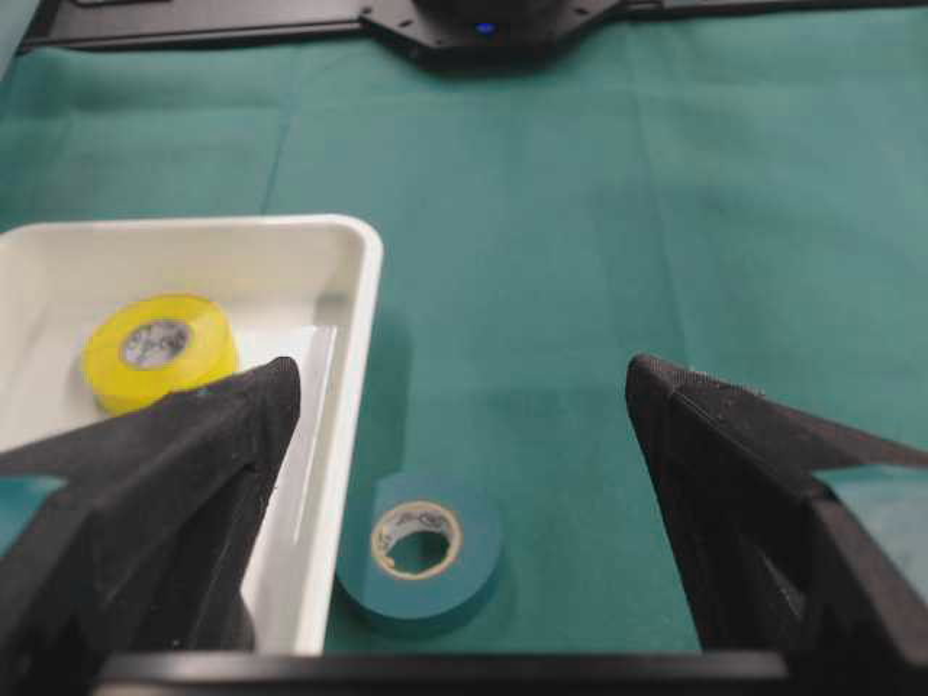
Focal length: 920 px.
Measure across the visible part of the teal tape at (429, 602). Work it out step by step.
Real size ~ 6.8 cm
Opposite edges: (408, 633), (430, 477)
Size in the image = sqrt((430 - 408)**2 + (633 - 477)**2) = 158 px
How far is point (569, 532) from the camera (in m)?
0.397
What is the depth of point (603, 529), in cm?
39.7
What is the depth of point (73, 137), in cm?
64.3
